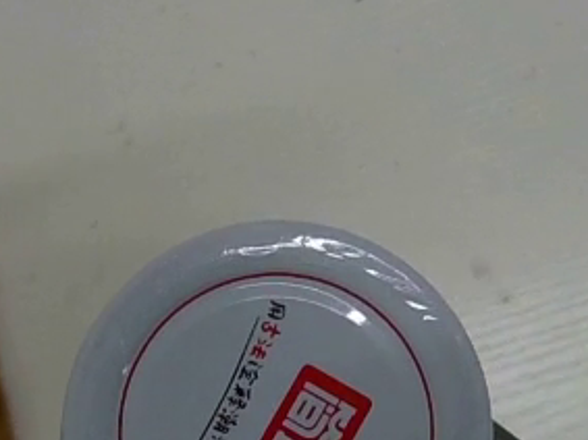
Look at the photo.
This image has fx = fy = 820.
Which is the more distant of the white-lidded jar at (273, 422) and the surface at (329, 59)?
surface at (329, 59)
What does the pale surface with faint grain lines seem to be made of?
wood or wood-effect laminate
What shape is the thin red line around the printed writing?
a circle
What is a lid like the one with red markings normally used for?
closing a container
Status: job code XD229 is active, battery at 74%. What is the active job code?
XD229
Tell me how far into the scene the surface at (46, 86) sits, measured from the camera. [centimetres] Roughly is fine. Just the number.
34
